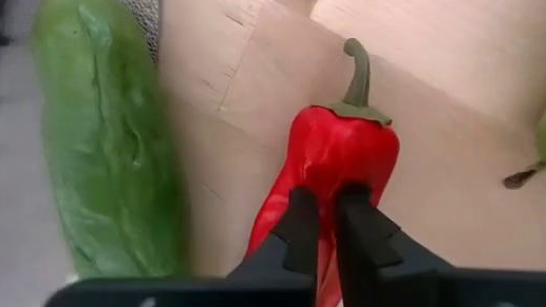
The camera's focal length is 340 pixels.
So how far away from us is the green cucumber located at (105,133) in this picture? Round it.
10 cm
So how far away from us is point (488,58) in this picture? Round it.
12 cm
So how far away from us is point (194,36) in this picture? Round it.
13 cm
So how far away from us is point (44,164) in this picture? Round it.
15 cm
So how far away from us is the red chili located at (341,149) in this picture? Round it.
10 cm
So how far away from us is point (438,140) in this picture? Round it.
13 cm
